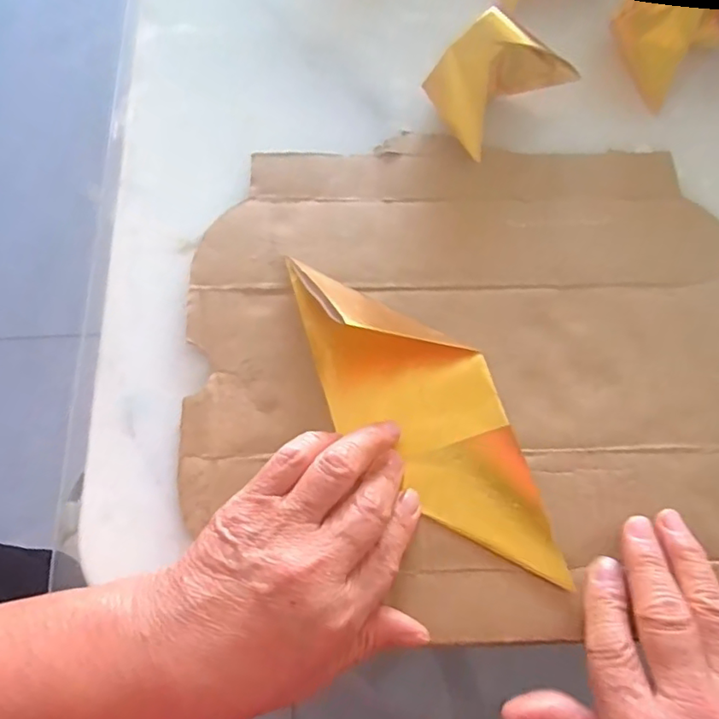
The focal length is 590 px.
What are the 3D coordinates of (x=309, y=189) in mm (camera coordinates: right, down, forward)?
(-30, -100, 358)

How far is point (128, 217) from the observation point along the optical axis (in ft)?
1.171

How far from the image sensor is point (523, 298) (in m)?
0.333

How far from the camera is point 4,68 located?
3.437ft

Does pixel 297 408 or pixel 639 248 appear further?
pixel 639 248

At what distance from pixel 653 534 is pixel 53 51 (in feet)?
4.246

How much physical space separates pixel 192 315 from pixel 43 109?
3.225 feet

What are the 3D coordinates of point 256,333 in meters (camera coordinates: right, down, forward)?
(-0.056, -0.014, 0.326)

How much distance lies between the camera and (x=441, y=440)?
30.7 cm

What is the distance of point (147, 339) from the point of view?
329 mm

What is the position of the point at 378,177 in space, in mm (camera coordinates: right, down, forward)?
(12, -110, 363)

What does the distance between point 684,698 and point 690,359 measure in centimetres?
16.8

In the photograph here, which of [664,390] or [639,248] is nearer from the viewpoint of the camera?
[664,390]

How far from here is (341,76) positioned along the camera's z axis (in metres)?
0.393

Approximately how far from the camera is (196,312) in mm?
328

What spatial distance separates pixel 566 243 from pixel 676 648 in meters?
0.217

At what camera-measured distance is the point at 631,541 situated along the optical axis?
0.901 feet

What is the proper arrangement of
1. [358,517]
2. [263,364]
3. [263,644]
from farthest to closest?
[263,364] > [358,517] > [263,644]

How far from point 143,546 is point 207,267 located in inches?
5.99

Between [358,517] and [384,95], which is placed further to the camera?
[384,95]

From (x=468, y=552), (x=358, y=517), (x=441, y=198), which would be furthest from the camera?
(x=441, y=198)

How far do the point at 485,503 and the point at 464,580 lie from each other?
0.129 ft

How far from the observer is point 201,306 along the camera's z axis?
0.330 m
